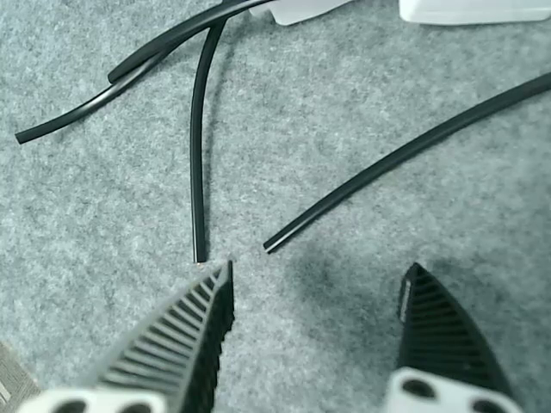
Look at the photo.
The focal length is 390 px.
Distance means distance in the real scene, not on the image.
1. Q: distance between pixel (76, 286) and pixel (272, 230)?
About 9.8 cm.
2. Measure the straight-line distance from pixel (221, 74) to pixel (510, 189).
11.8 cm
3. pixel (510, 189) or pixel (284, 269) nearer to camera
Pretty sure it's pixel (510, 189).
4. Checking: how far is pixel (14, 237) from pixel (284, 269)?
It's about 14.3 cm.
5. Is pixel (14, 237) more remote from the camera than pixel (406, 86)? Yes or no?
yes
